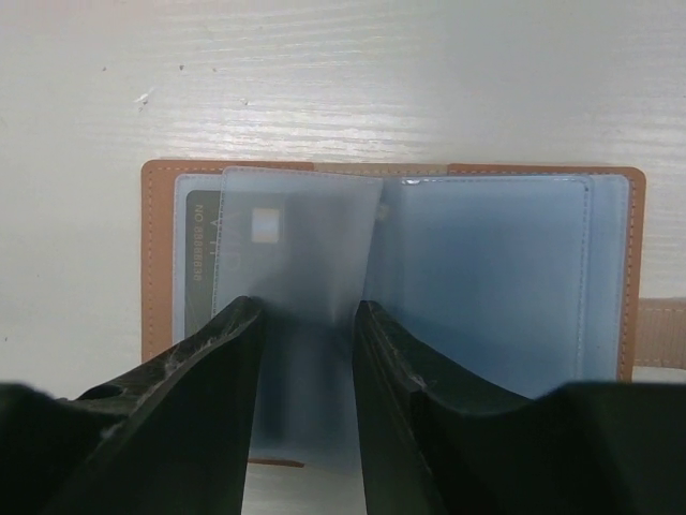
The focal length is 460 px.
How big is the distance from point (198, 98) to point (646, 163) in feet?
0.477

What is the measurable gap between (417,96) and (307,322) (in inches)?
3.19

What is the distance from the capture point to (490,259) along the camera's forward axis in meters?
0.146

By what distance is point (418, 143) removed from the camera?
151mm

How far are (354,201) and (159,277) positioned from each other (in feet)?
0.245

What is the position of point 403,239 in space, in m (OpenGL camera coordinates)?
(0.019, 0.006, -0.147)

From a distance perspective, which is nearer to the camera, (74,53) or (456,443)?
(456,443)

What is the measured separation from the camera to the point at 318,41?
0.495 ft

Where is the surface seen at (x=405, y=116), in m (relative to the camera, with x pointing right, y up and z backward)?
(0.020, 0.046, -0.151)

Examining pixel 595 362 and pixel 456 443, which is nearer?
pixel 456 443

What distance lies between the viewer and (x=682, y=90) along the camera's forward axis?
0.146m

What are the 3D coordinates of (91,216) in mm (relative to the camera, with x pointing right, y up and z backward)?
(-90, 15, -160)

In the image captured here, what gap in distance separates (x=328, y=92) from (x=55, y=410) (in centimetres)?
13.5

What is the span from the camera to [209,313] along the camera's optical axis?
0.523ft

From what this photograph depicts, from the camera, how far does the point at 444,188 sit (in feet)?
0.487

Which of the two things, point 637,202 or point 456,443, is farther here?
point 637,202

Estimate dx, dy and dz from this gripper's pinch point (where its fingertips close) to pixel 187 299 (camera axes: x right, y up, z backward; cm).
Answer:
(-4.3, 0.3, -1.1)

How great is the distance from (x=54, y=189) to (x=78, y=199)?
1.0 centimetres

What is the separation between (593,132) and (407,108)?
2.28 inches

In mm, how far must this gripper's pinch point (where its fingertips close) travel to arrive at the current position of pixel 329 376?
23

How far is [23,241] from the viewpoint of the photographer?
0.532 ft

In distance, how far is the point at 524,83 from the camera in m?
0.148

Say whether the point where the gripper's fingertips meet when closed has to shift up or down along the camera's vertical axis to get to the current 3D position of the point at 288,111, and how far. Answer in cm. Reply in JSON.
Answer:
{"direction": "up", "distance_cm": 6.6}

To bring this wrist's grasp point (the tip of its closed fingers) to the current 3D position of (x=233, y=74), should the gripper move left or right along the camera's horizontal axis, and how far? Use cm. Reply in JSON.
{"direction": "left", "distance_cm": 2.5}

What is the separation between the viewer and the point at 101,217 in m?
0.160
